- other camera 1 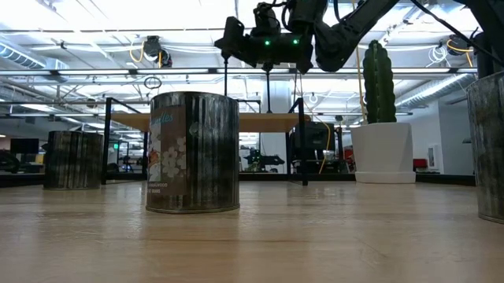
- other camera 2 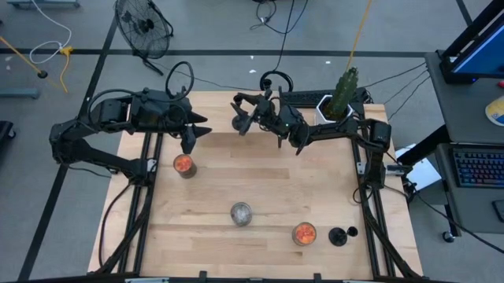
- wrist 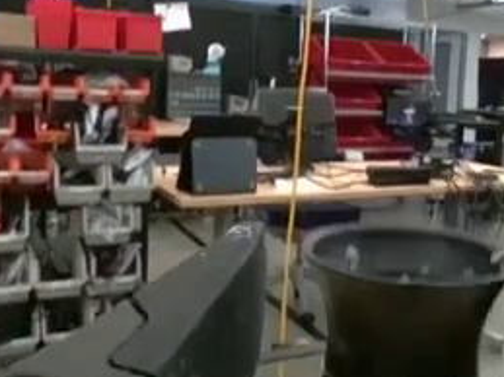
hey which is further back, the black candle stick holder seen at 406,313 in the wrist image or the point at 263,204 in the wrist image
The point at 263,204 in the wrist image.
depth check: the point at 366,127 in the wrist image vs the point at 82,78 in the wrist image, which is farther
The point at 366,127 in the wrist image.
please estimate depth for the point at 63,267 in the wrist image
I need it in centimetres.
About 216 cm.
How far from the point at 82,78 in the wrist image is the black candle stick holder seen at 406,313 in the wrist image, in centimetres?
About 205 cm.
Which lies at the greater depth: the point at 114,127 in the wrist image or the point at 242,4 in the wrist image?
The point at 242,4 in the wrist image.
